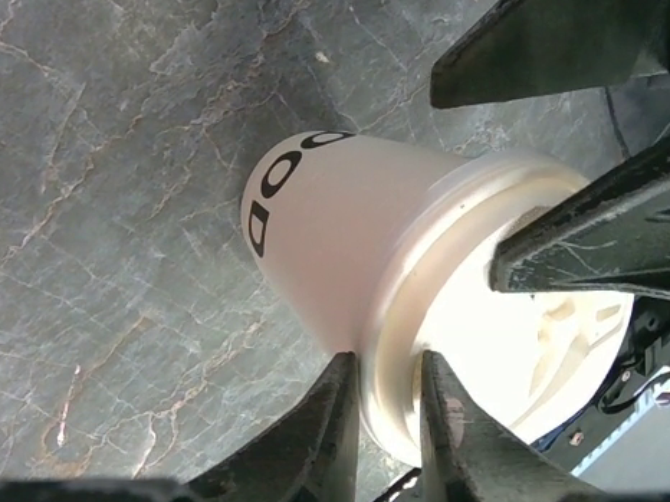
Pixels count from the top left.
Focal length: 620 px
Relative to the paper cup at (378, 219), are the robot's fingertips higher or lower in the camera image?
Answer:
lower
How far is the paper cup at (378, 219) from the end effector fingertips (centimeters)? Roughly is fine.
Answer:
4
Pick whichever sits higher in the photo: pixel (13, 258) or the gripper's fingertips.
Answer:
pixel (13, 258)
